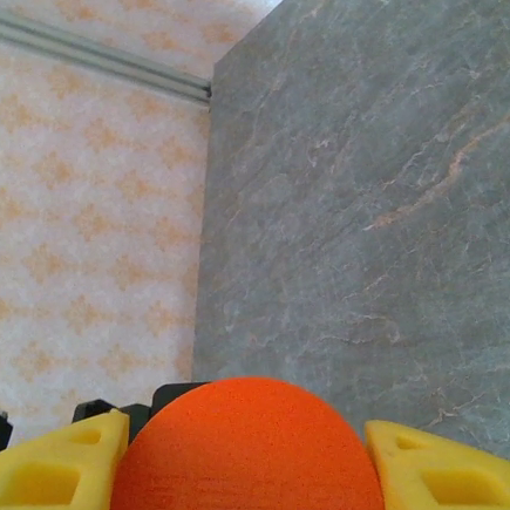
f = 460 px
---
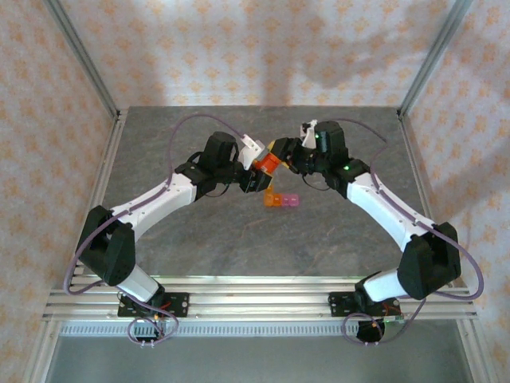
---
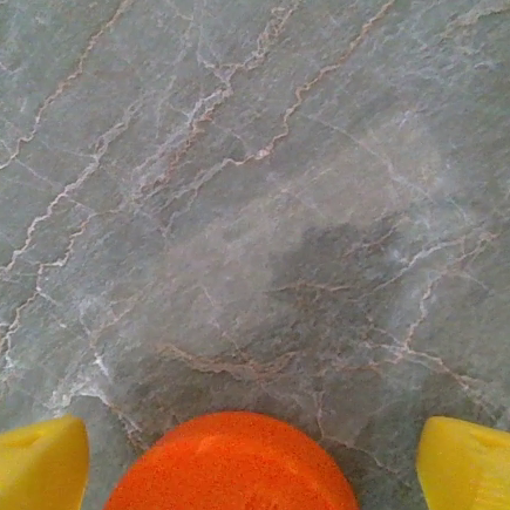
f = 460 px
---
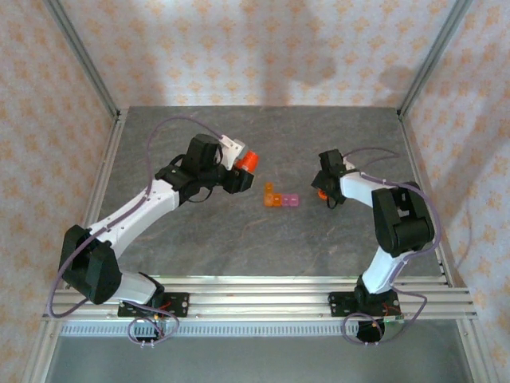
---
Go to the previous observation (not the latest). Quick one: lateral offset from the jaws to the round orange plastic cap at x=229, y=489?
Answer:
0.005 m left.
